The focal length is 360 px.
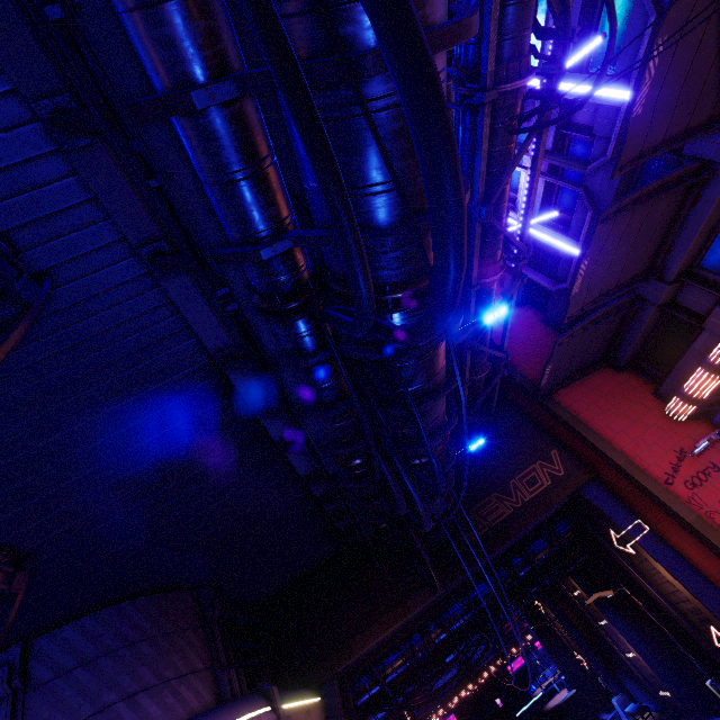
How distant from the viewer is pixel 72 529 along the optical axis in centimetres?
720

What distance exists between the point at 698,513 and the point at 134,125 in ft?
59.7

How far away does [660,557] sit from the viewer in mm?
13711

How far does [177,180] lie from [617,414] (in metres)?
17.9

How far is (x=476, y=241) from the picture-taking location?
9.92 metres

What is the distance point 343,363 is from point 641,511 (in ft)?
51.7

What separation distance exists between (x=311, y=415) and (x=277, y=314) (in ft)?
8.00

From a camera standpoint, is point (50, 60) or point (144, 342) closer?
point (50, 60)

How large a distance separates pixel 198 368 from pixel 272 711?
9026 mm

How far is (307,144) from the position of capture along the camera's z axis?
255 cm

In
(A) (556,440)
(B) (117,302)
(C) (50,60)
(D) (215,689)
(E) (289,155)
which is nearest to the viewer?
(C) (50,60)

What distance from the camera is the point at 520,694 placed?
4678cm

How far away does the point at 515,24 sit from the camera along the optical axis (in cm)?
697

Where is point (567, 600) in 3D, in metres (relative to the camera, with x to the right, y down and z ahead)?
(14.40, 16.66, 24.97)

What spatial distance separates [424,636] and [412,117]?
20133 millimetres

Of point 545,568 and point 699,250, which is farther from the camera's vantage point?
point 545,568

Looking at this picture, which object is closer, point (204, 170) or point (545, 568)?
point (204, 170)

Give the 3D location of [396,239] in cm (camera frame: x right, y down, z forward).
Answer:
(39, -130, 388)

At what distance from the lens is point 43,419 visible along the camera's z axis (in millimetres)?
5539

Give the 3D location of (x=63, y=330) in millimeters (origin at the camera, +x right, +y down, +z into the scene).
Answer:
(-4056, -408, 4926)

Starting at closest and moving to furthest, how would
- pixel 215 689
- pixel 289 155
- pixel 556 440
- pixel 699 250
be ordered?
pixel 289 155 < pixel 215 689 < pixel 699 250 < pixel 556 440

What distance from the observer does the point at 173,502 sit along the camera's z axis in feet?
27.0

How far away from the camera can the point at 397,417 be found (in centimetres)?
704
